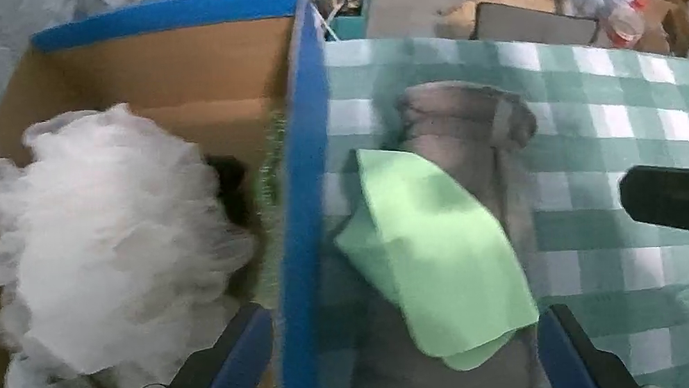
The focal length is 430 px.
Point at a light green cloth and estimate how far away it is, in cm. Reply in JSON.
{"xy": [433, 252], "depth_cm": 21.9}
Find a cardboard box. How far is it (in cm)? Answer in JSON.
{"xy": [210, 66], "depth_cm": 26.5}
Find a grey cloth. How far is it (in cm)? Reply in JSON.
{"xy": [472, 129], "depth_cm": 23.7}
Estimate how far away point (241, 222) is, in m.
0.264
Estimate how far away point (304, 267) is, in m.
0.197
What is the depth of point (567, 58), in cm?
32.4
